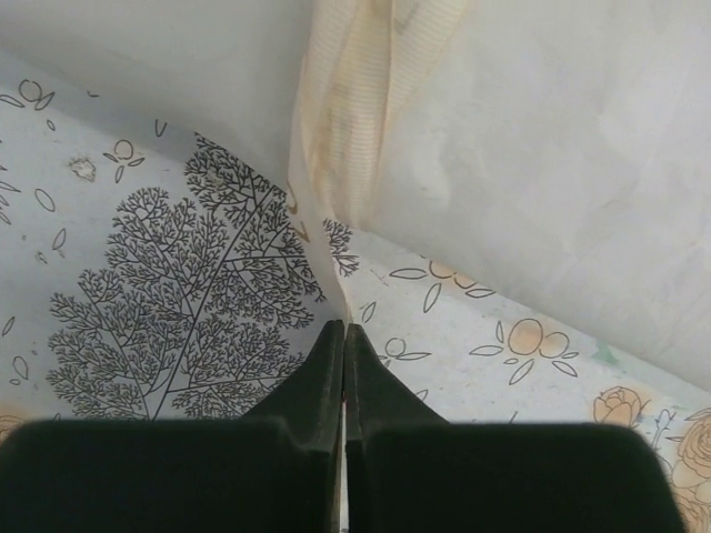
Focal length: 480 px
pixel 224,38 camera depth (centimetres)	12.5
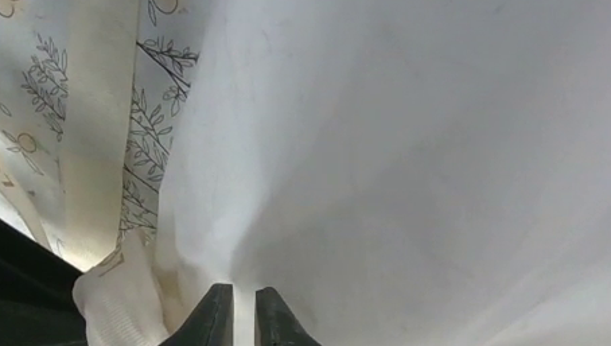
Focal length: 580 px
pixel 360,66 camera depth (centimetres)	15.4
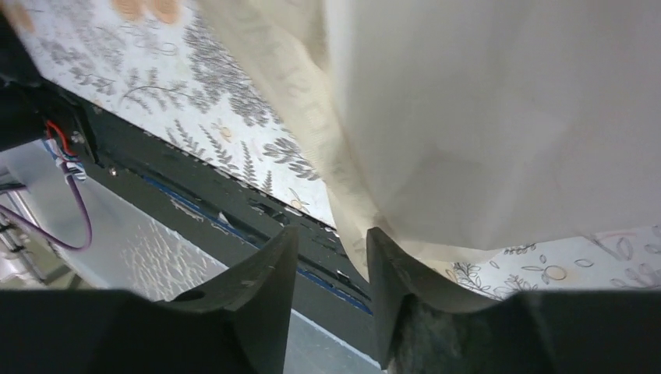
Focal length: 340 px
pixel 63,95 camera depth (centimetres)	35.0
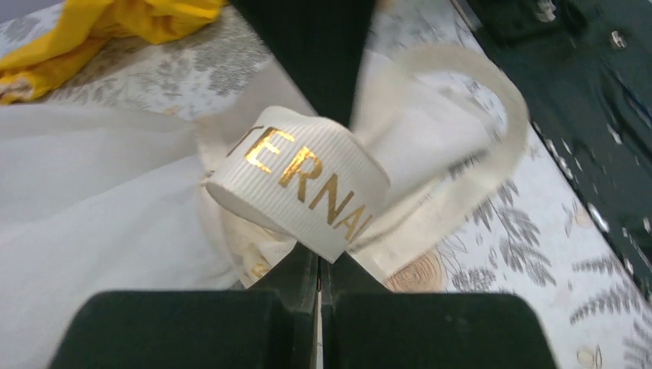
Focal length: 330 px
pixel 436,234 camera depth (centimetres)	19.9
